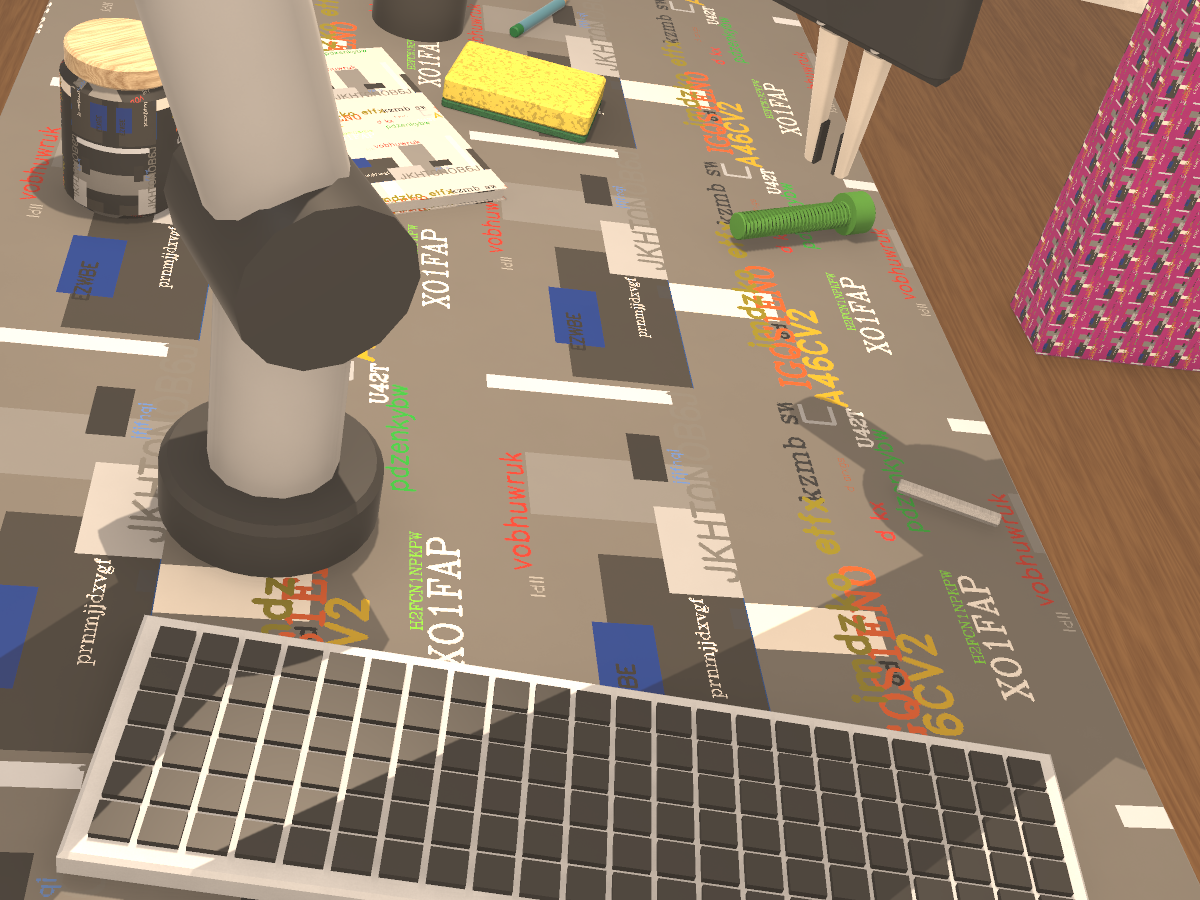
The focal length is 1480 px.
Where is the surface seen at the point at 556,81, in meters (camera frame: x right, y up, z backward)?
(-0.033, 0.283, -1.135)

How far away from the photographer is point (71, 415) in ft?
2.56

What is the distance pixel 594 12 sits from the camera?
1308mm

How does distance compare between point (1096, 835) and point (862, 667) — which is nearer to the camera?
point (1096, 835)

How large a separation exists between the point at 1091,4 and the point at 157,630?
328.5 centimetres

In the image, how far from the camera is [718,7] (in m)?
1.37

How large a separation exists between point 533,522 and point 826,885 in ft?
0.83

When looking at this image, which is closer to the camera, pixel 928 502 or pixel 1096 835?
pixel 1096 835

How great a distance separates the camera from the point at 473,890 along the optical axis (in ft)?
1.95

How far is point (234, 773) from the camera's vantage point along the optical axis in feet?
2.00

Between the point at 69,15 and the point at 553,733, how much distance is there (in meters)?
0.74

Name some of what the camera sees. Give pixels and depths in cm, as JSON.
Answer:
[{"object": "sponge", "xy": [524, 91], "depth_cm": 111.2}, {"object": "keyboard", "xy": [530, 788], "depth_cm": 63.4}]

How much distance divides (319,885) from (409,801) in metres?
0.05

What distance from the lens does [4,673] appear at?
25.45 inches

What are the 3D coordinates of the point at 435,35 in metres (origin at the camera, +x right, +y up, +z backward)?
(-0.133, 0.335, -1.196)

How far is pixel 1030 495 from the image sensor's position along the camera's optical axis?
1.95m

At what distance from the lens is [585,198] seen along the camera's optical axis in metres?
1.06

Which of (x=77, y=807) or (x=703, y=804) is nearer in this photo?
(x=77, y=807)
